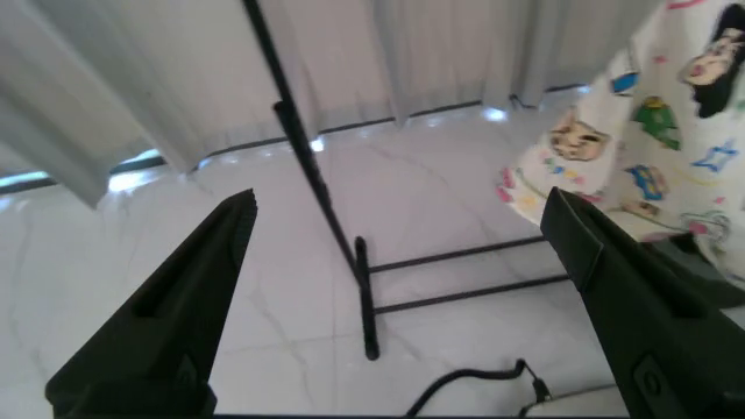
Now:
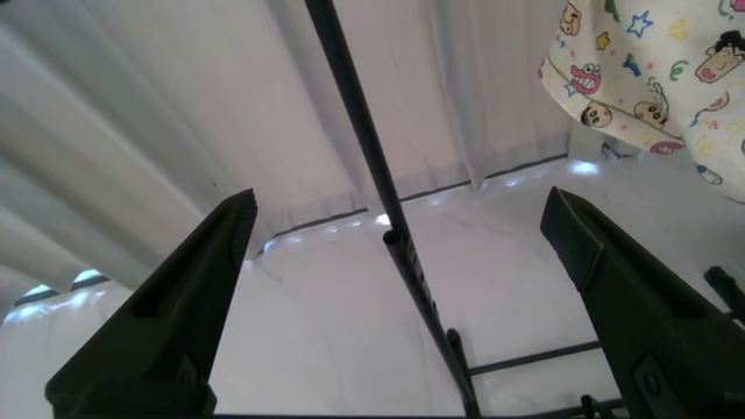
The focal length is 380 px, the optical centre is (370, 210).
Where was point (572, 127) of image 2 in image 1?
[487, 78]
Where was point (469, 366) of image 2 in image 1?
[370, 265]
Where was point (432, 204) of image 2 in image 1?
[361, 136]
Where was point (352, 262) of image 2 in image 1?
[281, 181]
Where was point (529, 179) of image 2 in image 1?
[448, 121]
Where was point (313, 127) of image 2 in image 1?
[250, 47]
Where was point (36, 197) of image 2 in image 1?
out of view
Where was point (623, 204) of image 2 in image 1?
[519, 146]
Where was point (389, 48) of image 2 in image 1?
out of view
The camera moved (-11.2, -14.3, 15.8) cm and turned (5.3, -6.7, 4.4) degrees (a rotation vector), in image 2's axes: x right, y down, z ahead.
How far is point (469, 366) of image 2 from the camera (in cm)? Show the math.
Match in image 1: (370, 265)
Lens distortion: small
Without the rotation = (370, 265) rotated by (-5.3, 6.7, -4.4) degrees = (421, 300)
Shift in y = 300 − 366 = -66 px
Pixels from centre = 300 − 210 = 90 px
Depth = (focal length × move down − pixels from centre × move ahead) / shift = (380 × (-14.3) − 90 × 15.8) / (-66) = (-5434 − 1422) / (-66) = -6856 / (-66) = 103.9 cm
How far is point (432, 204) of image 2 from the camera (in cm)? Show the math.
Match in image 1: (361, 136)
Lens distortion: small
Without the rotation = (361, 136) rotated by (-5.3, 6.7, -4.4) degrees = (401, 171)
Shift in y = 171 − 204 = -33 px
Pixels from centre = 171 − 210 = -39 px
Depth = (focal length × move down − pixels from centre × move ahead) / shift = (380 × (-14.3) − (-39) × 15.8) / (-33) = (-5434 − (-616.2)) / (-33) = -4817.8 / (-33) = 146.0 cm
